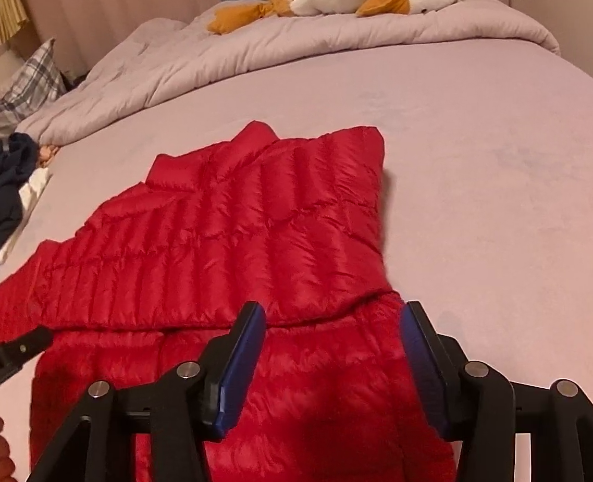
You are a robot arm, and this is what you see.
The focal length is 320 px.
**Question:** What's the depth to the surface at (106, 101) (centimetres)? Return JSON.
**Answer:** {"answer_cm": 72.9}

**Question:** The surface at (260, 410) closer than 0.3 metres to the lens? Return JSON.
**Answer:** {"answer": true}

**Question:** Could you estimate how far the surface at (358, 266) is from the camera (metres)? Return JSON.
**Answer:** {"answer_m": 0.226}

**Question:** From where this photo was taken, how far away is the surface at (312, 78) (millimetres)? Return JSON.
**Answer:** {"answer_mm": 561}

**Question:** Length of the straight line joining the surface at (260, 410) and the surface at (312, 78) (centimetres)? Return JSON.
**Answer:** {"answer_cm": 56.3}

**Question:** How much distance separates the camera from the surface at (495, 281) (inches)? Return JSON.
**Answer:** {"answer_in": 8.9}

